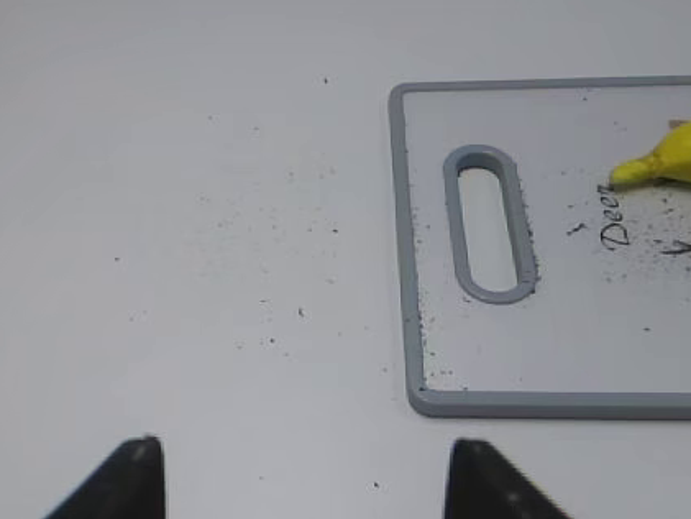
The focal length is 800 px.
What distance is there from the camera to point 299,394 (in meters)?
0.375

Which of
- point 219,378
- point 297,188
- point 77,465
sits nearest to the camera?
point 77,465

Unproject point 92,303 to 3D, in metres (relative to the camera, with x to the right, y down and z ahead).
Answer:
(-0.131, 0.022, 0.408)

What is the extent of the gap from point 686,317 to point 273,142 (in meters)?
0.244

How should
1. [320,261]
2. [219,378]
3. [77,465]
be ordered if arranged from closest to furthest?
1. [77,465]
2. [219,378]
3. [320,261]

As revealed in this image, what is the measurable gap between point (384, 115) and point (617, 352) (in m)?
0.201

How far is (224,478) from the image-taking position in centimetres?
34.8

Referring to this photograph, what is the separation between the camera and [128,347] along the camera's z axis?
0.391 m

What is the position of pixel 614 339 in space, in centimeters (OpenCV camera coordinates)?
(12.6, 3.8, 38.9)

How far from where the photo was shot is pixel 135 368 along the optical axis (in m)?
0.383

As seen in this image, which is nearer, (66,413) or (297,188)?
(66,413)

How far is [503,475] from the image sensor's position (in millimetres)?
105

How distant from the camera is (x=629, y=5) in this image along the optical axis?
0.564 m

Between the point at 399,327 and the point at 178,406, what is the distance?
0.114 metres

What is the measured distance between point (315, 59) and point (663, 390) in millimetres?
296

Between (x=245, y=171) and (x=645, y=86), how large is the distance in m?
0.247

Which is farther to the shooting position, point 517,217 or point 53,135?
point 53,135

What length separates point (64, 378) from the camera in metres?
0.380

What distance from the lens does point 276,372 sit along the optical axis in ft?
1.255

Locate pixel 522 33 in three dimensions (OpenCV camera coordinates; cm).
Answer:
(11.6, -14.8, 54.7)

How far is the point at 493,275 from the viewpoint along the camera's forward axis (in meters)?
0.416

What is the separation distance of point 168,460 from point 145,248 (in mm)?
127

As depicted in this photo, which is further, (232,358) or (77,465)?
(232,358)
